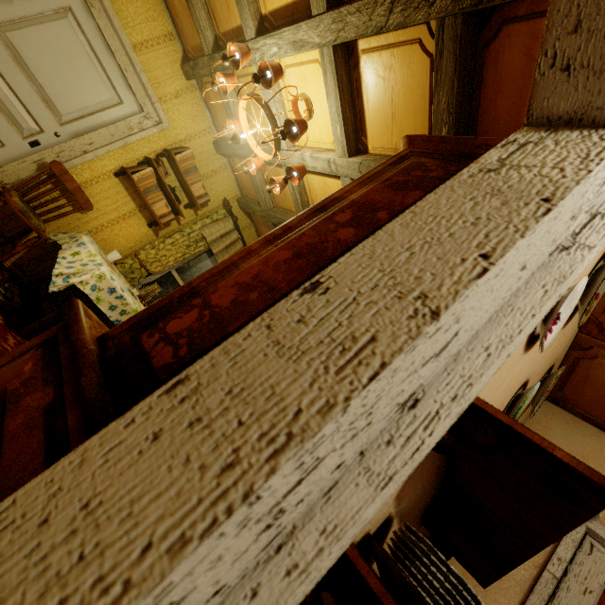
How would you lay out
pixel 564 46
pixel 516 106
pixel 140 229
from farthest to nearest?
pixel 140 229 > pixel 516 106 > pixel 564 46

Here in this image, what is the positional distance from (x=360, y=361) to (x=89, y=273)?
2938 millimetres

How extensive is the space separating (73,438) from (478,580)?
1.97 metres

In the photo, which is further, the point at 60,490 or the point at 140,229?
the point at 140,229

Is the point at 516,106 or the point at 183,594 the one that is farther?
the point at 516,106

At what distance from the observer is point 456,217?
581 mm

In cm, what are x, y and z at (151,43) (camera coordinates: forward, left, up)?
(332, 166, 284)

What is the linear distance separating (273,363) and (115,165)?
418cm

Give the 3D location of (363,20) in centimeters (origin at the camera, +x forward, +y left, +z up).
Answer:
(164, -33, 153)

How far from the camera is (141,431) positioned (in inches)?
16.0

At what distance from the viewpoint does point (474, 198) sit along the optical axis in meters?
0.61

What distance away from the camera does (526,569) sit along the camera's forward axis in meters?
1.73

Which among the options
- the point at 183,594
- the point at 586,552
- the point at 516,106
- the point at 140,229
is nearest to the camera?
the point at 183,594

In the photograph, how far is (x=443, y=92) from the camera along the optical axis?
5.08 feet

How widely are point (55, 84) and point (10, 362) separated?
3727 millimetres

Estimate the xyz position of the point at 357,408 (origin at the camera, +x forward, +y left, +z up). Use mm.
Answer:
(381, -70, -134)

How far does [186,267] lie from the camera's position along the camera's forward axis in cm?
468

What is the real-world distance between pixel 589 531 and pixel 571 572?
0.84 ft

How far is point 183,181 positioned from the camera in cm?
394

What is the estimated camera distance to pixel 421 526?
1.22m

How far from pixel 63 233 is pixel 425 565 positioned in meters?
4.26

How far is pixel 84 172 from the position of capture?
343 cm

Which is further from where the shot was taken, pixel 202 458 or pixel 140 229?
pixel 140 229
